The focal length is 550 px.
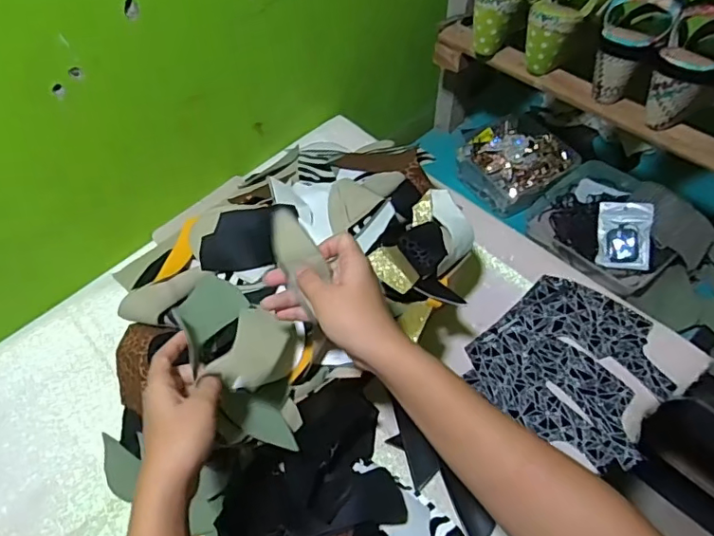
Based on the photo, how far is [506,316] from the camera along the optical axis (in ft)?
2.256

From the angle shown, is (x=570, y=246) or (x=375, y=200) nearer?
(x=375, y=200)

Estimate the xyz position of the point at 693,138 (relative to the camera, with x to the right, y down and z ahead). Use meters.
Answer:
(0.409, -0.159, 0.703)

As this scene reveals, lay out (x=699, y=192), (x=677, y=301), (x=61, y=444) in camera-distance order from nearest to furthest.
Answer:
(x=61, y=444) < (x=677, y=301) < (x=699, y=192)

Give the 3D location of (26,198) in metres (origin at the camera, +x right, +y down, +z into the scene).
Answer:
(-0.384, -0.080, 0.604)

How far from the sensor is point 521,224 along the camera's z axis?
860mm

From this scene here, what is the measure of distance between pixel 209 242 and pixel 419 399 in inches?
12.25

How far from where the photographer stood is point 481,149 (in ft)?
3.076

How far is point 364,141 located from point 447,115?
0.872 feet

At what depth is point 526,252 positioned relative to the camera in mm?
734

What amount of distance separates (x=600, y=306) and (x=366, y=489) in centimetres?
35.5

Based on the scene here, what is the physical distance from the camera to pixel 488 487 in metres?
0.375

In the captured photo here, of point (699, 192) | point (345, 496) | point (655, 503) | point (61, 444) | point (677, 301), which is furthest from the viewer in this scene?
point (655, 503)

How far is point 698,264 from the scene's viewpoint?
857mm

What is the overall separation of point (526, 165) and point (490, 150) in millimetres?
63

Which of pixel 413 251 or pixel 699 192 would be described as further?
pixel 699 192

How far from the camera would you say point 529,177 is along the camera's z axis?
3.007 ft

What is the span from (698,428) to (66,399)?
80.1cm

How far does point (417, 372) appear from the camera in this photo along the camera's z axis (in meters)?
0.393

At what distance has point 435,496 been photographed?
56.9 centimetres

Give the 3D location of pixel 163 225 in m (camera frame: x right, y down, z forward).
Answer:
(-0.279, -0.061, 0.764)

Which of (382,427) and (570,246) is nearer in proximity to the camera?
(382,427)

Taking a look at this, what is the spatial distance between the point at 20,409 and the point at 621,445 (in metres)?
0.683
